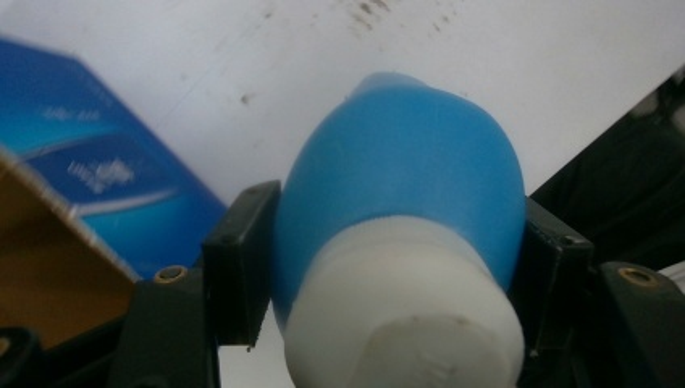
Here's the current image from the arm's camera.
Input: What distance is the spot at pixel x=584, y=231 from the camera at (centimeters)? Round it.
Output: 47
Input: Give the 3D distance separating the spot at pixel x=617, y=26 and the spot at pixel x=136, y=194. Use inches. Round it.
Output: 17
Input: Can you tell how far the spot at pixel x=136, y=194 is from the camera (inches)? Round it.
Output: 9
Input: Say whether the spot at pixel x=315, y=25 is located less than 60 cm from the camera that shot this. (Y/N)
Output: Y
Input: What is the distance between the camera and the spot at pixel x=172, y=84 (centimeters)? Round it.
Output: 32
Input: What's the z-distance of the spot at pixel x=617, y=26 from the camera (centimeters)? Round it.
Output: 32
